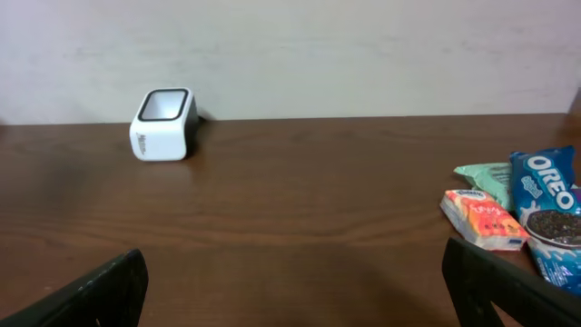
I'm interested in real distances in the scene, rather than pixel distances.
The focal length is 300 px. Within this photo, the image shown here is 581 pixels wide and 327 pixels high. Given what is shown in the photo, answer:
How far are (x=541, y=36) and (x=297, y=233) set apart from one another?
58.8 cm

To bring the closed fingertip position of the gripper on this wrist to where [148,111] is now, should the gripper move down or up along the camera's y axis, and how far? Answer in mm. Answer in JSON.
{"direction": "up", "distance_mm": 119}

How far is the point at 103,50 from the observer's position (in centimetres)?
55.8

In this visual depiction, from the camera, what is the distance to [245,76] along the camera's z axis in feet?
1.893

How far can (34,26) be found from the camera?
542mm

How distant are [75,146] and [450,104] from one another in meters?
0.737

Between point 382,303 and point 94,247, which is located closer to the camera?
point 382,303

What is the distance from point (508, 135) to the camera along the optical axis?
1.724 ft

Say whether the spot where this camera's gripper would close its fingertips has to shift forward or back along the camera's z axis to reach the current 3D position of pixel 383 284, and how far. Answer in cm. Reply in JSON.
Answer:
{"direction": "forward", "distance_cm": 18.0}

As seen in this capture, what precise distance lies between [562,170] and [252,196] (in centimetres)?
36.4

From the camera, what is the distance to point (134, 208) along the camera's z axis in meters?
0.383

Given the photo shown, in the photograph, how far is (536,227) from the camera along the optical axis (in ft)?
0.959

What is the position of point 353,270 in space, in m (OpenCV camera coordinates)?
(0.065, 0.107, 0.290)

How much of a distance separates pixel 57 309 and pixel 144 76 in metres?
0.605

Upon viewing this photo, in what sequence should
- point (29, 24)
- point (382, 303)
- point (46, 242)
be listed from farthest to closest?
1. point (29, 24)
2. point (46, 242)
3. point (382, 303)

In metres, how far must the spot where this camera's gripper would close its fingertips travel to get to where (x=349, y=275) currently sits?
0.213

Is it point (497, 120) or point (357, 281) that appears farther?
point (497, 120)

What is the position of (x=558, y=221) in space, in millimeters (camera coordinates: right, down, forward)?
(266, 58, 287)

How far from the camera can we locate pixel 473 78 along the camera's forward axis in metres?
0.575

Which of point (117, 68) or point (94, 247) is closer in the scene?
point (94, 247)

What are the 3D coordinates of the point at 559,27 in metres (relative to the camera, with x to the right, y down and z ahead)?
(0.492, -0.243, 0.529)

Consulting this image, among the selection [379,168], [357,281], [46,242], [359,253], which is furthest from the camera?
[379,168]

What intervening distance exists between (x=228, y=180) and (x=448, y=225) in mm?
291

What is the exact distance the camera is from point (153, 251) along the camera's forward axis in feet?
1.050

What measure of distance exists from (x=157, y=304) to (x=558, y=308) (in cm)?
28.7

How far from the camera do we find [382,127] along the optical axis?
0.568m

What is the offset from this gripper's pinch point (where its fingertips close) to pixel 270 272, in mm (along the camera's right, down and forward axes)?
(-17, 74, 196)
